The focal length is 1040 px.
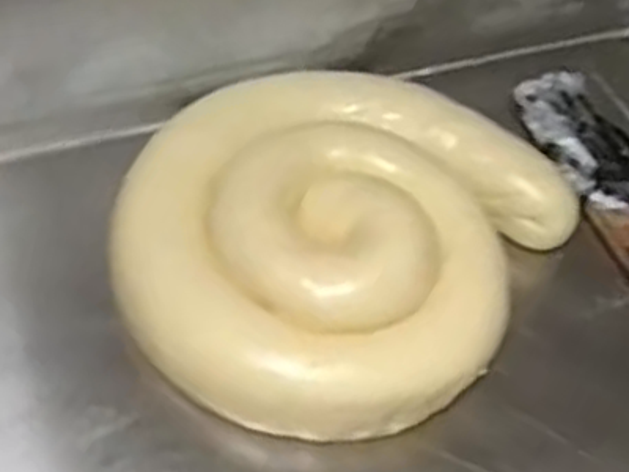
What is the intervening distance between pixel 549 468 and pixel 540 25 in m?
0.405

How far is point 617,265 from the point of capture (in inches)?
29.24

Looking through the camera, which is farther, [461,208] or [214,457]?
[461,208]

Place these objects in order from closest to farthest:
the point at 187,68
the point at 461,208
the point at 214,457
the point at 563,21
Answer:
1. the point at 214,457
2. the point at 461,208
3. the point at 187,68
4. the point at 563,21

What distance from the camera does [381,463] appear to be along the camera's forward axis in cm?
63.6

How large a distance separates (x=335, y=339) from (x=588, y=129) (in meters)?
0.314

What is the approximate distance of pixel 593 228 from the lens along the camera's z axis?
2.473ft

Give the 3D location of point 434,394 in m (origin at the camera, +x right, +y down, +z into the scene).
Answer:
(0.074, 0.098, 0.645)

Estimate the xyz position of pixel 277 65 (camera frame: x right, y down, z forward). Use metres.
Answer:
(-0.029, -0.132, 0.801)

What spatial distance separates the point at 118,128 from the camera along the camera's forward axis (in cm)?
78.8

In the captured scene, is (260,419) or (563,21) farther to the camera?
(563,21)

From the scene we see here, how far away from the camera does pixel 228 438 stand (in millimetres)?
637

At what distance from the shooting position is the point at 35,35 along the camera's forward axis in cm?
71.3

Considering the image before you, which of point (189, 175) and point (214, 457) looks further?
point (189, 175)

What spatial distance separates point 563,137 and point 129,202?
35.1cm

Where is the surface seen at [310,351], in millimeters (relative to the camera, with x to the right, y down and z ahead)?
(-3, 72, 644)

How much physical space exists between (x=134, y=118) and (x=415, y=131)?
21.5 centimetres

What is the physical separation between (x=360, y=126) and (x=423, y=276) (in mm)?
141

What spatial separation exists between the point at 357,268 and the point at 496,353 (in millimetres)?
107

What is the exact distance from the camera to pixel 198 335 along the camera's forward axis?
64.7cm

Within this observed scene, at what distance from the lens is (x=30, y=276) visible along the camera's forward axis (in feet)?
2.397

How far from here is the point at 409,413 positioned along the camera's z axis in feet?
2.109

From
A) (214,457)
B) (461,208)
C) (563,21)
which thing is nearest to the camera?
(214,457)
